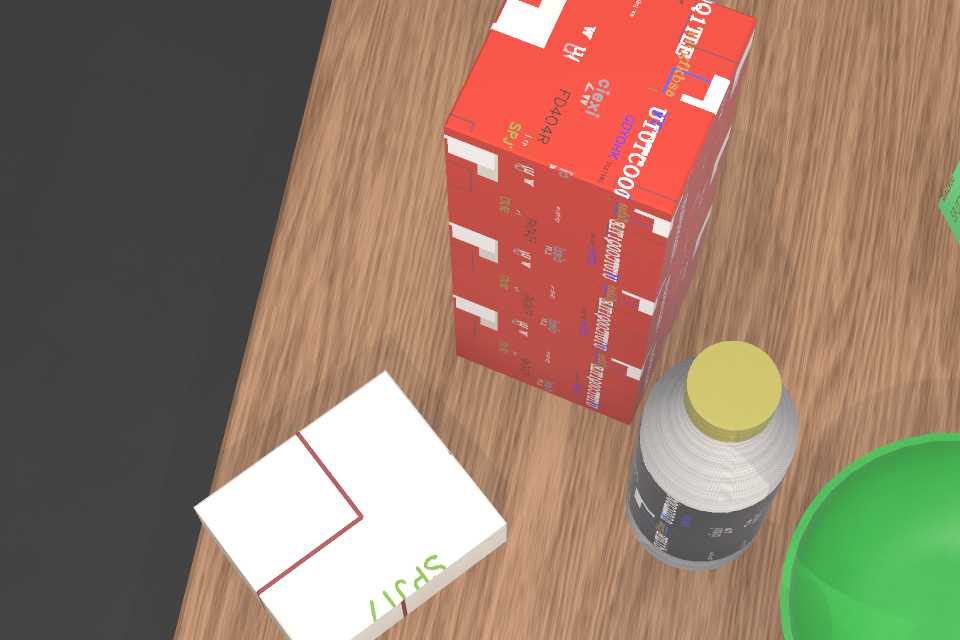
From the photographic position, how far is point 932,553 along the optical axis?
780 millimetres

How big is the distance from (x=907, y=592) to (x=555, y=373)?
15.4 cm

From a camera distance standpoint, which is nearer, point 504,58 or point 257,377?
point 504,58

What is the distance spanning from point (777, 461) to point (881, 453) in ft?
0.279

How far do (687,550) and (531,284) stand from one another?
0.121 meters

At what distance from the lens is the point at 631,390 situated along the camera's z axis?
2.507 ft

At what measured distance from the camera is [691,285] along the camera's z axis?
822 millimetres

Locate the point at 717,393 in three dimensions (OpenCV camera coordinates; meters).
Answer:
(0.075, 0.023, 0.658)

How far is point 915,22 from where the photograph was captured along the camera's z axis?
86.2 centimetres

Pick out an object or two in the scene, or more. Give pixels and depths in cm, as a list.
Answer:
- bottle (710, 456): 67.6 cm

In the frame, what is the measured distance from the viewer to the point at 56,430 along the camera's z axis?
4.804 ft

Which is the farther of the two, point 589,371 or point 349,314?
point 349,314

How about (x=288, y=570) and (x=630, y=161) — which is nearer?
(x=630, y=161)

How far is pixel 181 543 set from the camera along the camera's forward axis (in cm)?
143.5

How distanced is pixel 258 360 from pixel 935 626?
276 mm

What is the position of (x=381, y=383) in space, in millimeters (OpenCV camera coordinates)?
(-37, 24, 780)

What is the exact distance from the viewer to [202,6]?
1.580 meters

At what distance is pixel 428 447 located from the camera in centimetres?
77.1
